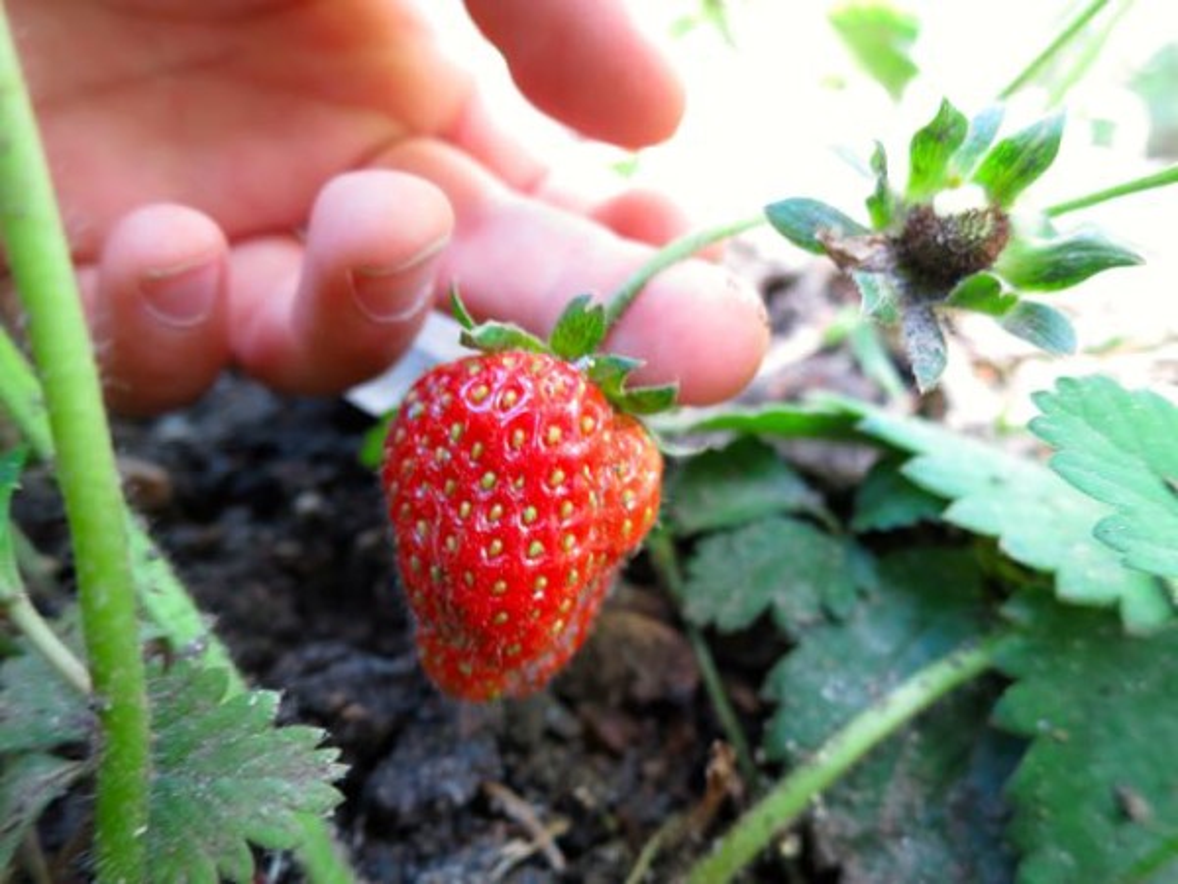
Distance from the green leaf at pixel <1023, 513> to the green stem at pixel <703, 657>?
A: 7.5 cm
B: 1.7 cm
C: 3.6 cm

C

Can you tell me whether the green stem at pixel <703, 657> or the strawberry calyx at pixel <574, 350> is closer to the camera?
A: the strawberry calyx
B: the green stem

A

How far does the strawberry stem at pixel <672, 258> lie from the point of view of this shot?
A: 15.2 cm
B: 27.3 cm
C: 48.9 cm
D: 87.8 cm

A

